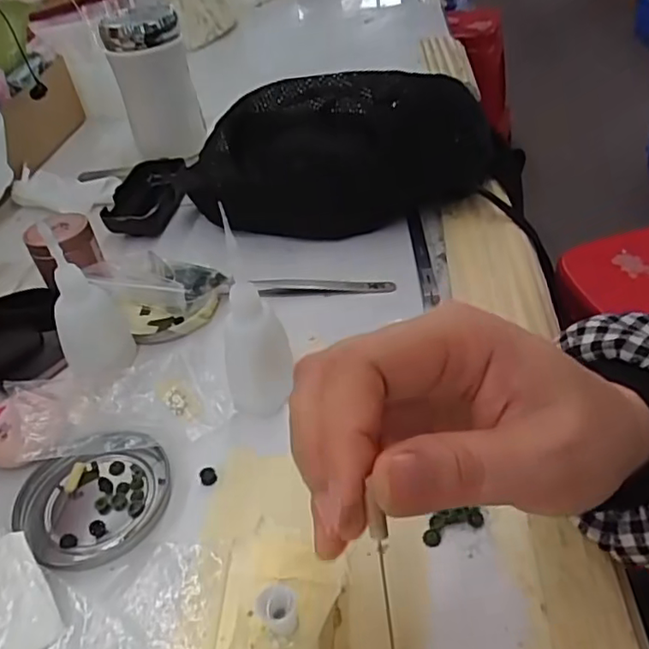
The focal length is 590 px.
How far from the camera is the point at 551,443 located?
163 mm

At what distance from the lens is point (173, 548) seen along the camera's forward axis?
0.274 meters

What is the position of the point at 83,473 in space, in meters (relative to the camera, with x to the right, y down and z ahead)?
(-0.134, 0.083, 0.328)

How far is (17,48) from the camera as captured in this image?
2.000ft

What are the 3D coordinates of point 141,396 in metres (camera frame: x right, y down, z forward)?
(-0.112, 0.044, 0.362)

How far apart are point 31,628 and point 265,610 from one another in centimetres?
11.6

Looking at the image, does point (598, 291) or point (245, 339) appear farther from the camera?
point (598, 291)

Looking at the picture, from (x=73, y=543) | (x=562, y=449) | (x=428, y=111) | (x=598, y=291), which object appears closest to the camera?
(x=562, y=449)

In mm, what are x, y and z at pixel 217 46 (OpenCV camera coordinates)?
(-190, -491, 1044)

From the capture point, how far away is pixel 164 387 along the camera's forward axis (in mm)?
371

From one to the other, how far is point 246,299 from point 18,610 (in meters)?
0.240

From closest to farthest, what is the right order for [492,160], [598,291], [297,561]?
[297,561] < [492,160] < [598,291]

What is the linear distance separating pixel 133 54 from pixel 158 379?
0.355 meters

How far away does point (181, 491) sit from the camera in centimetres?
31.2

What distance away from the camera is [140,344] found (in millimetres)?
408

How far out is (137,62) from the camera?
56.9 cm

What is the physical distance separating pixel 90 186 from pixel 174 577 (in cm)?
43.2

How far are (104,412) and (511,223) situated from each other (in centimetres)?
33.0

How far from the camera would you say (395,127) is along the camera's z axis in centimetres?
45.3

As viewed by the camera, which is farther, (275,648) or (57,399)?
(57,399)

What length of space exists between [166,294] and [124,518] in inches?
5.08

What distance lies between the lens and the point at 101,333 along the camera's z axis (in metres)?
0.372
